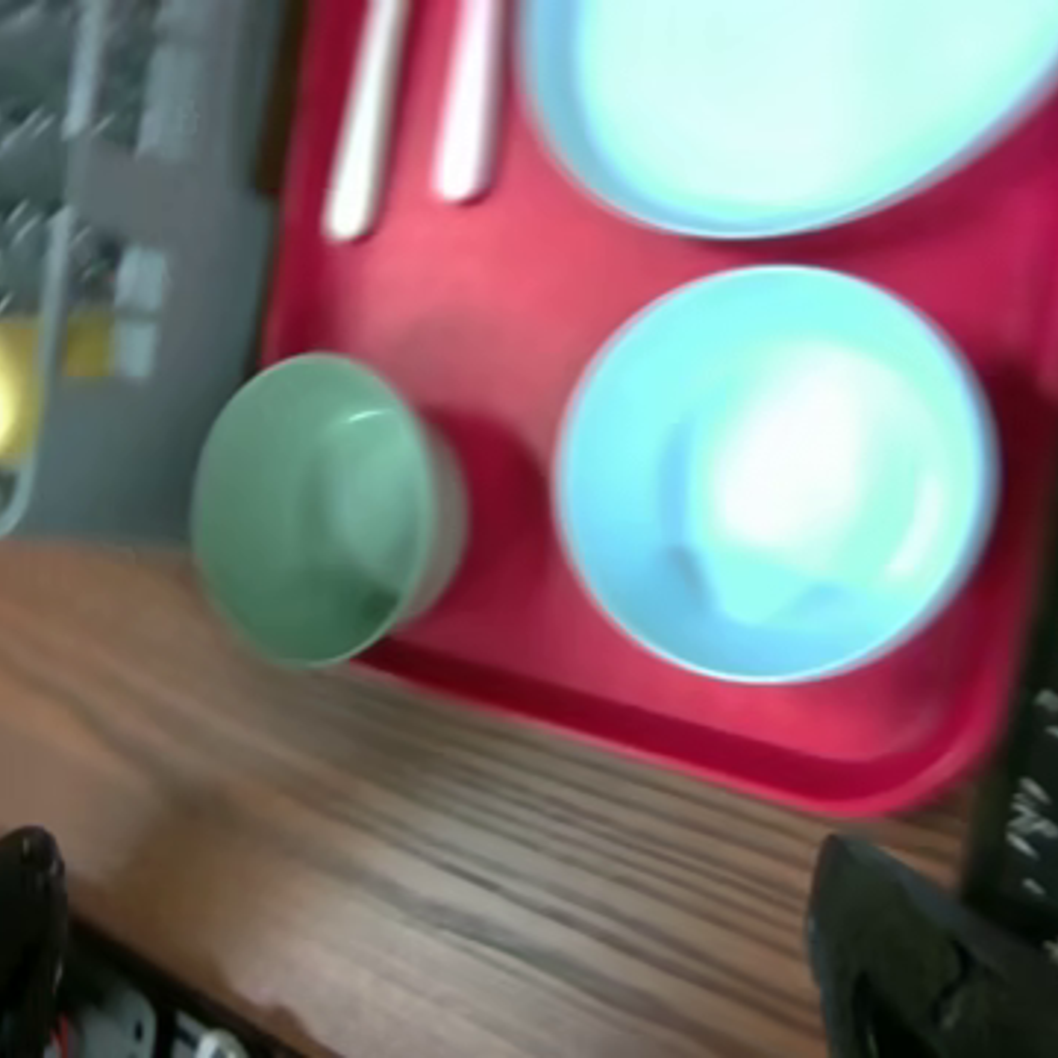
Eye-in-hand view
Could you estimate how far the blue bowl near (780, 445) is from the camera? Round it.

Somewhere near 31 cm.

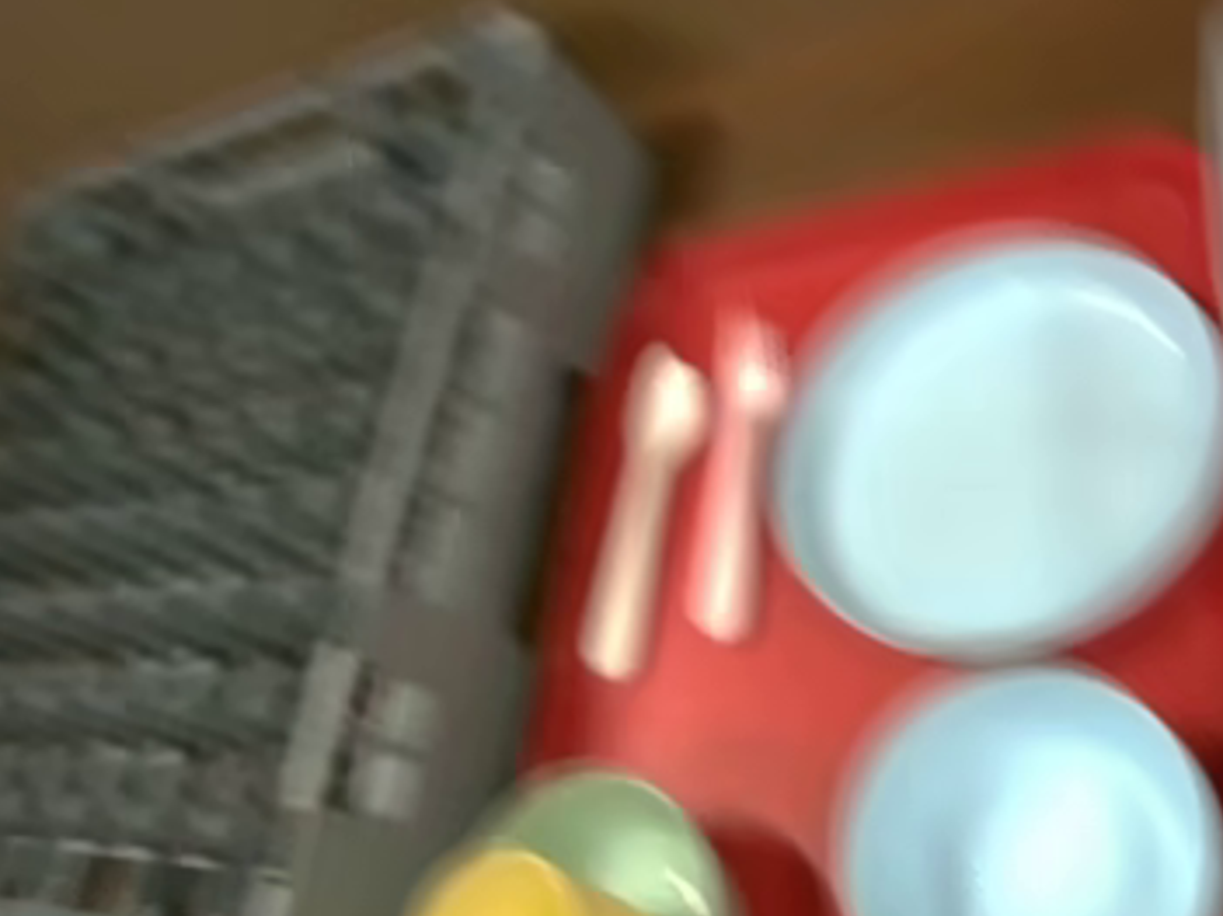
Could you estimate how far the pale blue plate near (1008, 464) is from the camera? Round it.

Somewhere near 46 cm.

